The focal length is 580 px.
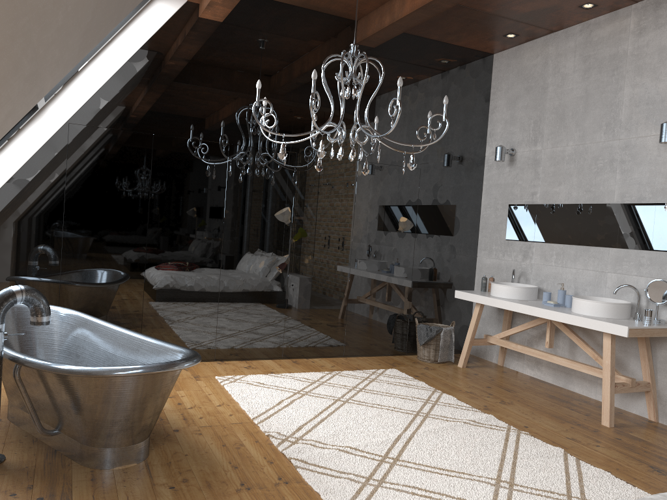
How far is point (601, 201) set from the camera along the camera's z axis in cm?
502

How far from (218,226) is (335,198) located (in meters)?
1.20

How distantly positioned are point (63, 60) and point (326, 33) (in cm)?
335

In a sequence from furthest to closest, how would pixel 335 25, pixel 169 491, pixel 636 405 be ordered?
pixel 335 25 → pixel 636 405 → pixel 169 491

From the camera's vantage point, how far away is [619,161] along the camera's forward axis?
4879 mm

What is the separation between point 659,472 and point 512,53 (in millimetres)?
4345

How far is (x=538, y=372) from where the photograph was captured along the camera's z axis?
5586 millimetres

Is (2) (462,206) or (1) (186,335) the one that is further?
(2) (462,206)

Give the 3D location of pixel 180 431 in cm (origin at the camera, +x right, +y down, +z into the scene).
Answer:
(-94, 111, 353)

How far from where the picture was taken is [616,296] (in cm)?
484

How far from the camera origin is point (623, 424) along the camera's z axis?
4323 mm

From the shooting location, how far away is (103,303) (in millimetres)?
4888

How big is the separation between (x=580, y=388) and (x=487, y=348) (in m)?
1.27

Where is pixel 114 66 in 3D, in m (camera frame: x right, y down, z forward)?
(-1.81, -1.52, 4.77)

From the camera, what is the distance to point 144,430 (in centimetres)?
300

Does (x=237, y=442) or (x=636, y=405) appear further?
(x=636, y=405)

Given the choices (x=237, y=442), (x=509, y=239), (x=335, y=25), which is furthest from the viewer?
(x=509, y=239)

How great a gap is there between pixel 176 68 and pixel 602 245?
3.99m

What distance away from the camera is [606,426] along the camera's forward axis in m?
4.24

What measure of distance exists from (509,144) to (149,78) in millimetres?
3647

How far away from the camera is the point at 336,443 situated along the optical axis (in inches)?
138

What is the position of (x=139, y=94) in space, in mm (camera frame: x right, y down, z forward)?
(-1648, -1322, 4896)

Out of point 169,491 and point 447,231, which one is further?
point 447,231
